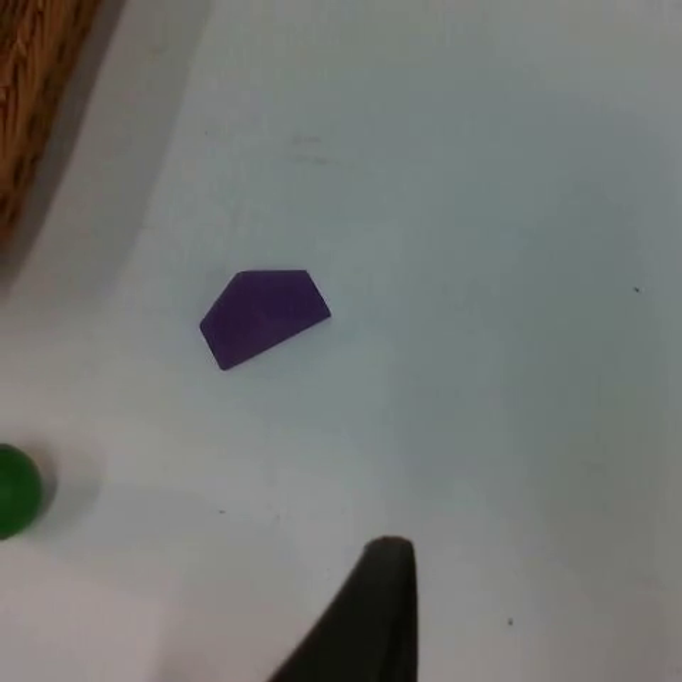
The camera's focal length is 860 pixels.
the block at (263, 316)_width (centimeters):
3.7
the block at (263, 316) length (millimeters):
58
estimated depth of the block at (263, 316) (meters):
0.400
